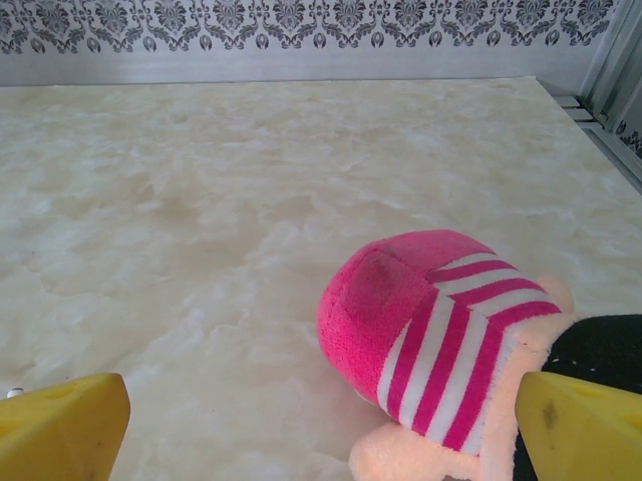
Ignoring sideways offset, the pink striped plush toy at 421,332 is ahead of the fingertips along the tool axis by 0.04 m.
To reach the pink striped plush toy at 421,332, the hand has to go right.
